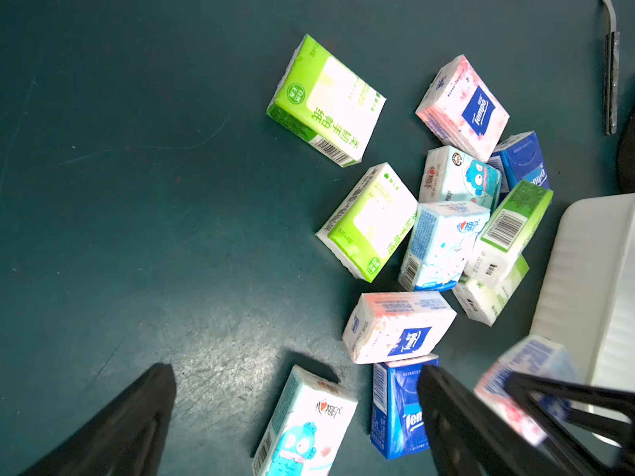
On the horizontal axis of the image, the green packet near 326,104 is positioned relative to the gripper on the right.
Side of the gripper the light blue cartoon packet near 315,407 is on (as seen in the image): right
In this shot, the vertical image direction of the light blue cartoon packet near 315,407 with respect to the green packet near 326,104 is down.
